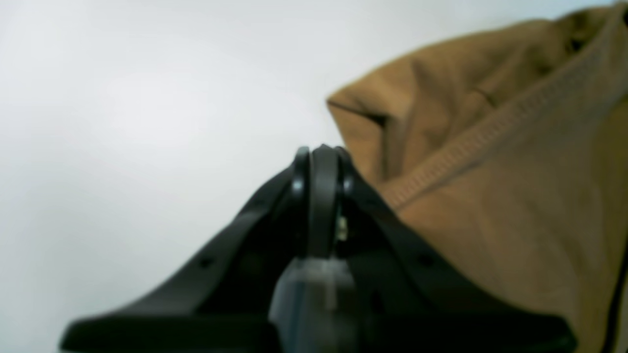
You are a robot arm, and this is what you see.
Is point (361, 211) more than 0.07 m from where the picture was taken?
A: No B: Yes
B: Yes
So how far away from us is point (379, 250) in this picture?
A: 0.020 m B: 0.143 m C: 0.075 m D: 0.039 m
C: 0.075 m
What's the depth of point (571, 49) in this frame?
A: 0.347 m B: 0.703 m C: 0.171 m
C: 0.171 m
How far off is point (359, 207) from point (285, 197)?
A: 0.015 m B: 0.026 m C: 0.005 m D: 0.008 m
B: 0.026 m
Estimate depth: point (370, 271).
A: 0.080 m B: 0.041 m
A: 0.080 m
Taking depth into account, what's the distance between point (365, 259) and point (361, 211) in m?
0.015 m
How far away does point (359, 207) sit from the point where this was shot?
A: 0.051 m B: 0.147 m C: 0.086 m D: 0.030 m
C: 0.086 m
